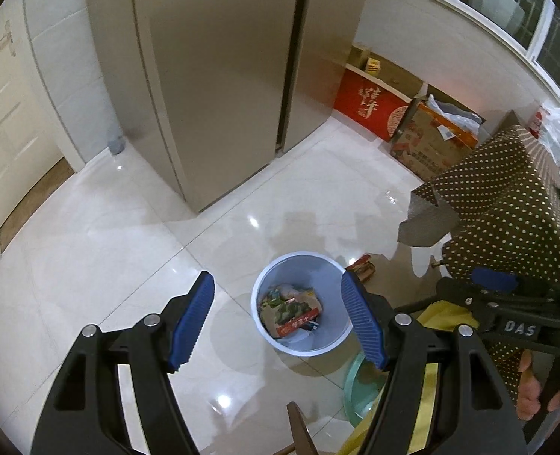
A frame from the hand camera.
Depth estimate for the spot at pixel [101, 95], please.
Roughly 698 mm from the viewpoint.

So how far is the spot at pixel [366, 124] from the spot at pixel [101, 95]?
My estimate is 1411 mm.

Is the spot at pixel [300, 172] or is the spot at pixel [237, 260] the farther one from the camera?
It would be the spot at pixel [300, 172].

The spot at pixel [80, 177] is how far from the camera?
Its depth is about 829 mm.

